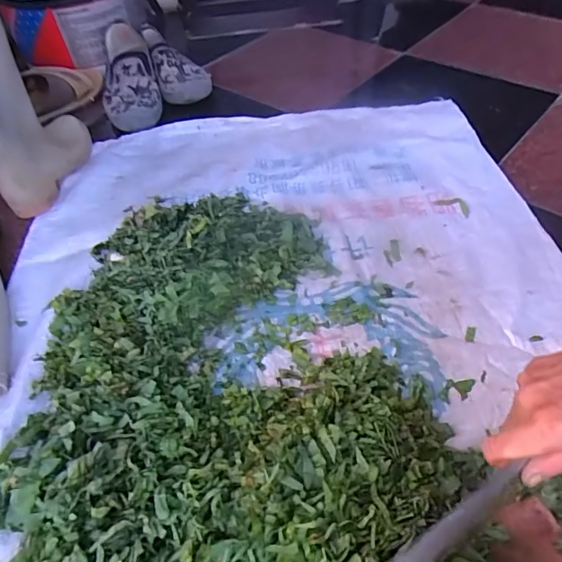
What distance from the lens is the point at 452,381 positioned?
45.0 cm

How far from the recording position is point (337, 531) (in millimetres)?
327

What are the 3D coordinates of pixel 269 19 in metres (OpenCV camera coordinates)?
(-0.026, -0.604, 1.063)

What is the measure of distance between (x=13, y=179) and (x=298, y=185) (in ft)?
1.270

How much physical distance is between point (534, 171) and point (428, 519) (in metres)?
0.532

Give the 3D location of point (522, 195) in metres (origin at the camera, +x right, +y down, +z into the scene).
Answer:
(0.333, -0.117, 0.636)

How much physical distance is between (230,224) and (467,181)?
1.147ft

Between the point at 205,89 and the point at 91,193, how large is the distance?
301mm

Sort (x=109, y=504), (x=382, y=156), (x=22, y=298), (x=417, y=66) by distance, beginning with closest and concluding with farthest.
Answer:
(x=109, y=504)
(x=22, y=298)
(x=382, y=156)
(x=417, y=66)

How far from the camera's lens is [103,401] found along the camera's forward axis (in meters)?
0.417

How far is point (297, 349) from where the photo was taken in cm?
47.7

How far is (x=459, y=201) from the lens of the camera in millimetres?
624

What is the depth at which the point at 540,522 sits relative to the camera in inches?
13.95

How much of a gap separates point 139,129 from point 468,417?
0.675 m

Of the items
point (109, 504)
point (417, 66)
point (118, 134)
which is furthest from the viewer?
point (417, 66)

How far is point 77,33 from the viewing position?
0.875 meters

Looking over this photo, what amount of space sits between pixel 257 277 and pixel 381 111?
1.424 feet

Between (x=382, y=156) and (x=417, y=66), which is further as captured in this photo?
(x=417, y=66)

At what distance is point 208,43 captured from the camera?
1072mm

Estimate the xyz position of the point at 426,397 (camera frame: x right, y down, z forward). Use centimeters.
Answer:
(13.9, 11.1, 44.0)

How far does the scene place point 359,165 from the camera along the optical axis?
0.691 meters

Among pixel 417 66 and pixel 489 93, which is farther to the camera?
pixel 417 66

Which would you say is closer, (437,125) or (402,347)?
(402,347)
